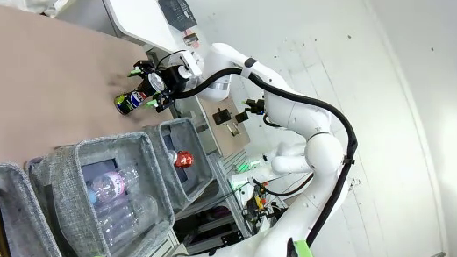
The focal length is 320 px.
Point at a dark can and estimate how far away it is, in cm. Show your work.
Location: (152, 85)
Edges: (117, 108), (161, 79)
Span in the image = sqrt((161 - 117)^2 + (108 - 79)^2) = 53 px
Actual span ≈ 13.9 cm
Depth = focal length * actual span / span in the image = 320 * 13.9 / 53 = 83.9 cm
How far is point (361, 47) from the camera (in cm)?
298.4
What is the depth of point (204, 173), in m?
1.06
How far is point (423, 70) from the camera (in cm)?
255.6
